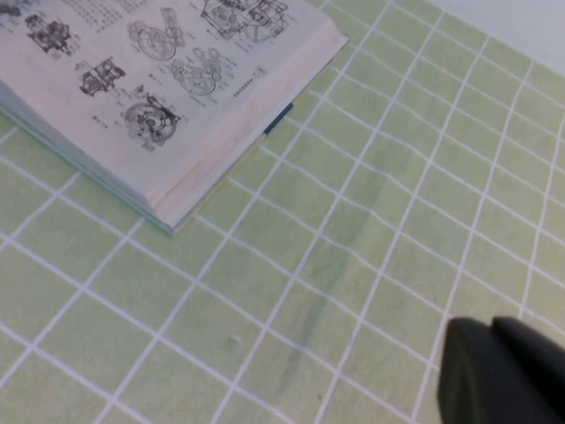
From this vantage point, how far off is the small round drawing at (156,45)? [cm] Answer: 41.8 cm
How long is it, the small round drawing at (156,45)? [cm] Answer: 3.5 cm
